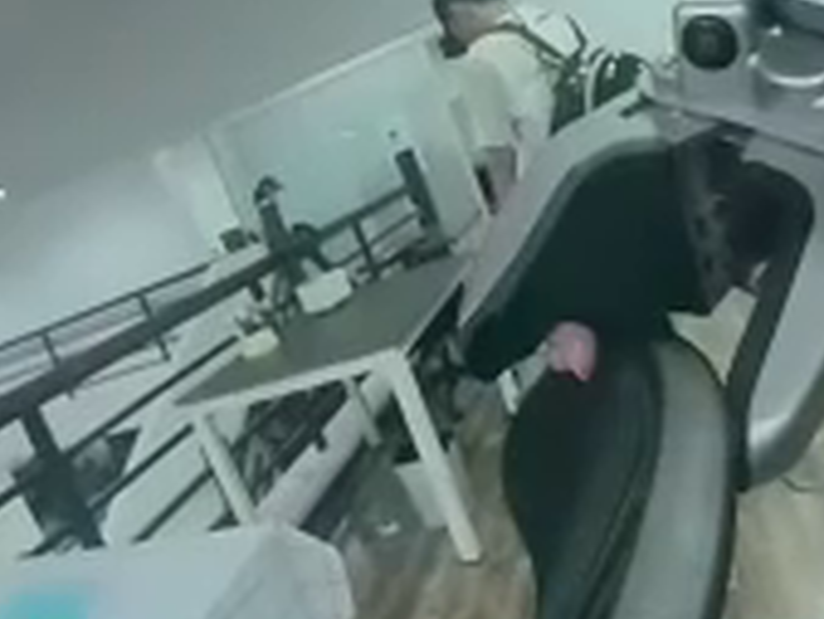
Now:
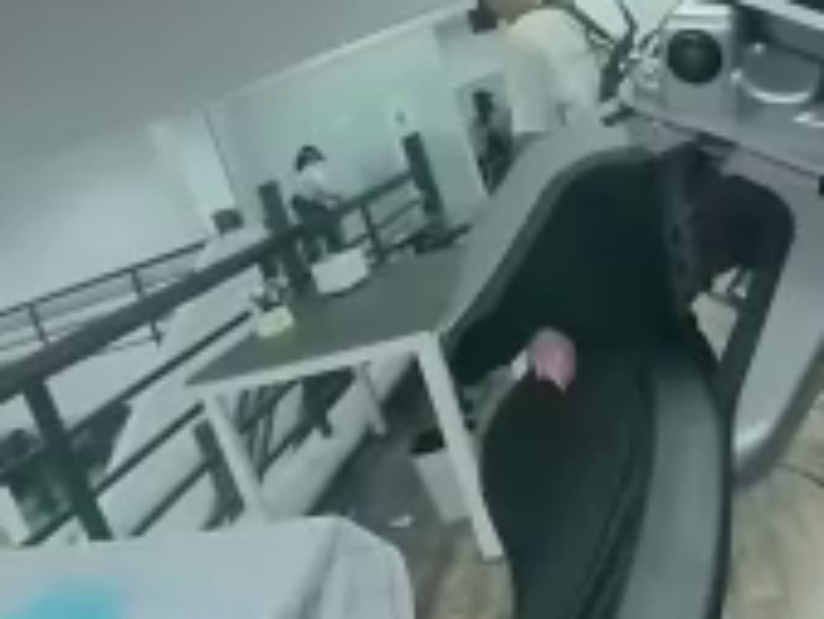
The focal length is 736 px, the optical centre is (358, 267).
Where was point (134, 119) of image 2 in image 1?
[133, 149]
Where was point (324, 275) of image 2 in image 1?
[309, 296]
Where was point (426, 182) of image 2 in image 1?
[421, 196]
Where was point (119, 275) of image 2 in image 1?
[127, 299]
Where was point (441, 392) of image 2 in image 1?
[412, 407]
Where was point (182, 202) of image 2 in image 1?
[188, 224]
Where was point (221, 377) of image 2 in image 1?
[216, 396]
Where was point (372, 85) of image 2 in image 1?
[369, 103]
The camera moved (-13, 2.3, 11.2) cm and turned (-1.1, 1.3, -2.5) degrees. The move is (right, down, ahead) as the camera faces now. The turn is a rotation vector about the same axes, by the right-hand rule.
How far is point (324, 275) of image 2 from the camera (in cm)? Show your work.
Same point in image 1: (309, 296)
Lens distortion: small
Without the rotation = (309, 296) rotated by (1.1, -1.3, 2.5) degrees = (291, 279)
Shift in x = 291 - 324 = -33 px
Pixels from centre = 291 - 358 = -67 px
Depth = (focal length * move right - pixels from centre * move ahead) / shift = (736 * (-13) - (-67) * 11.2) / (-33) = (-9568 - (-750.4)) / (-33) = -8817.6 / (-33) = 267.2 cm
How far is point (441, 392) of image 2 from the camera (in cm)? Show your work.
Same point in image 1: (412, 407)
Lens distortion: small
Without the rotation = (412, 407) rotated by (1.1, -1.3, 2.5) degrees = (389, 394)
Shift in x = 389 - 441 = -52 px
Pixels from centre = 389 - 358 = 31 px
Depth = (focal length * move right - pixels from centre * move ahead) / shift = (736 * (-13) - 31 * 11.2) / (-52) = (-9568 - 347.2) / (-52) = -9915.2 / (-52) = 190.7 cm
